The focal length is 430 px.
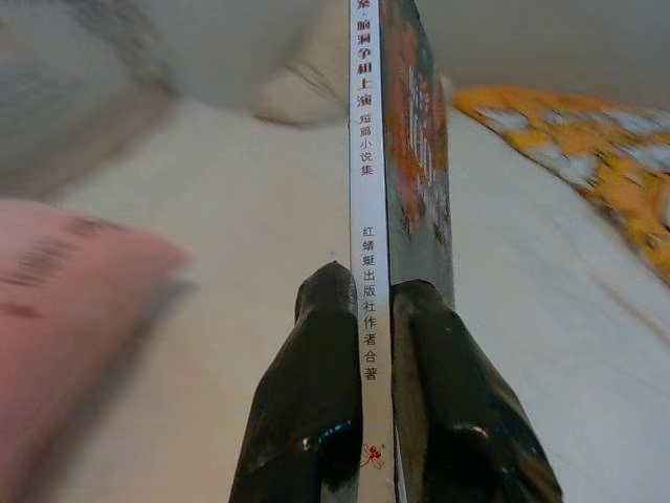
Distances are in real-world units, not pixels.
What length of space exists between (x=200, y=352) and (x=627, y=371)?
1.186 feet

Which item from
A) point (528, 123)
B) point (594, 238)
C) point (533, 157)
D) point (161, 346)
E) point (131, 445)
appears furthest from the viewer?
point (528, 123)

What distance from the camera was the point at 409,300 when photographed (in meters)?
0.09

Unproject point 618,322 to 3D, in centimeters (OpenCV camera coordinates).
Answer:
(27.2, 6.8, 40.9)

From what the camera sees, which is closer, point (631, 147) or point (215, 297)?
point (215, 297)

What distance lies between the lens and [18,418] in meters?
0.22

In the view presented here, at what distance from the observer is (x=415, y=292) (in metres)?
0.09

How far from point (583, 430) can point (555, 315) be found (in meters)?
0.13

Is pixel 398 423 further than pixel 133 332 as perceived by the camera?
No

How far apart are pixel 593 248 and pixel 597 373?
221mm

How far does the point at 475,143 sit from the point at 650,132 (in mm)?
381

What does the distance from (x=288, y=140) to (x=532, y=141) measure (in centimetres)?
48.7

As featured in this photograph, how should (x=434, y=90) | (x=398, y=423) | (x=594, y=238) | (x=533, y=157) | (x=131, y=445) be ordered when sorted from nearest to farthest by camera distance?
(x=398, y=423) < (x=434, y=90) < (x=131, y=445) < (x=594, y=238) < (x=533, y=157)

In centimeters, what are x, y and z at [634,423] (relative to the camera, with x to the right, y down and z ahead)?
(21.8, 12.6, 31.0)

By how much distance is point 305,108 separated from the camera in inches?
36.87

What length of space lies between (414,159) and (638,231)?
527 millimetres

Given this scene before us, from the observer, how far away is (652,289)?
0.45m

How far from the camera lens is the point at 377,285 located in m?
0.09

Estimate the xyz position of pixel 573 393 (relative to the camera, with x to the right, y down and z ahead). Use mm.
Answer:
(186, 111, 334)

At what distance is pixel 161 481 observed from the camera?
0.27 meters

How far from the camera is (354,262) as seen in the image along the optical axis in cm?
9.4

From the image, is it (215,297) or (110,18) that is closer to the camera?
(215,297)

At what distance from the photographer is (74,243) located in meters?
0.31
